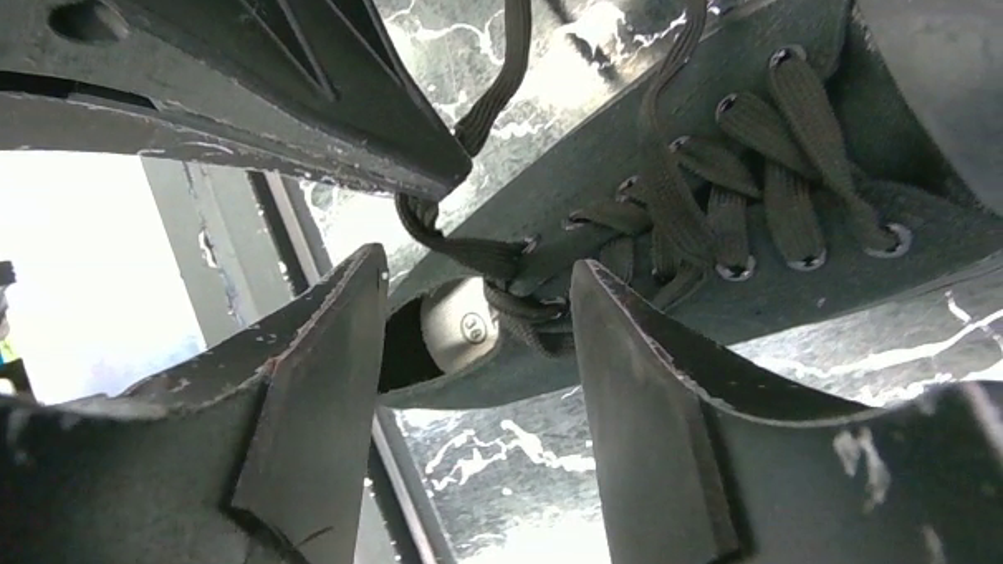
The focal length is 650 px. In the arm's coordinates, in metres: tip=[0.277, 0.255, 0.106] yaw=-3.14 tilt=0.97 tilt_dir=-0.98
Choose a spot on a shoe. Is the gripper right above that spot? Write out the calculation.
Shoe: at (806, 177)
Going straight down, the gripper lands at: (543, 251)
Error right in the picture ≈ 0.060 m
Error up in the picture ≈ 0.022 m
Picture right, in the arm's axes = (cos(yaw), sin(yaw)) = (cos(-3.14), sin(-3.14)) = (-1.000, -0.002)
Picture up, in the arm's axes = (-sin(yaw), cos(yaw)) = (0.002, -1.000)
Move = error right × picture right + error up × picture up = 0.060 × (-1.000, -0.002) + 0.022 × (0.002, -1.000) = (-0.060, -0.022) m
Goal = tip + move = (0.277, 0.255) + (-0.060, -0.022) = (0.217, 0.233) m
Length of the move = √((-0.060)² + (-0.022)²) = 0.064 m
Lined up (within 0.02 m)? 0.064 ≥ 0.02, so no
